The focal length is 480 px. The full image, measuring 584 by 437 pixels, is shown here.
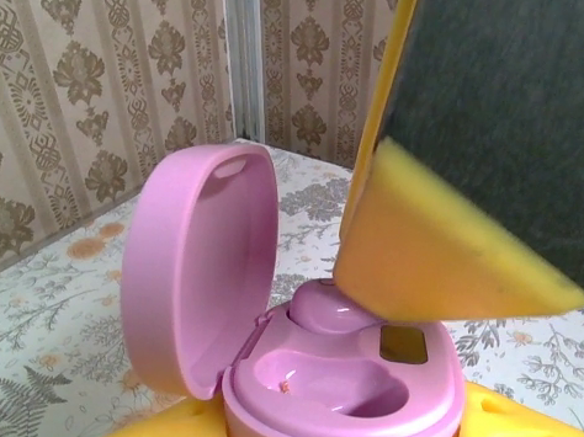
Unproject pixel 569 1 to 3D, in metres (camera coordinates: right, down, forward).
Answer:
(0.029, -0.023, 0.048)

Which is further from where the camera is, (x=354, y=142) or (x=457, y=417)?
(x=354, y=142)

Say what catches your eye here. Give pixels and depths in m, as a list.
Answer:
- charging case (329, 433): 0.061 m

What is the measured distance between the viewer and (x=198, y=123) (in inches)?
31.19

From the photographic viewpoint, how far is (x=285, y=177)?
0.710 metres

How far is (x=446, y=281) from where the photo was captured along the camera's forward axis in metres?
0.068

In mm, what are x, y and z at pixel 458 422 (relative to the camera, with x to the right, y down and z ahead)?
(24, 30, 67)

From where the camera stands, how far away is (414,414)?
6.4 centimetres

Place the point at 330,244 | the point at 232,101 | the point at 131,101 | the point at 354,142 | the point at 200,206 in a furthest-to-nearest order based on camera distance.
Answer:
the point at 232,101 > the point at 354,142 > the point at 131,101 > the point at 330,244 > the point at 200,206

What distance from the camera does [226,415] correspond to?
0.235 feet

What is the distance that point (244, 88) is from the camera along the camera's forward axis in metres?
0.827

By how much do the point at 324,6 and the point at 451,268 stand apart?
713 millimetres

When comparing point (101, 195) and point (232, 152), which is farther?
point (101, 195)

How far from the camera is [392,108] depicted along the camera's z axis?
0.189 ft

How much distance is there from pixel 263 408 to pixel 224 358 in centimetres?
1.9

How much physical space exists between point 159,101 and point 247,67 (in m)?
0.173

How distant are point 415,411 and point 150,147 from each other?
2.311 ft

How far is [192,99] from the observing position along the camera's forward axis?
76.6 centimetres
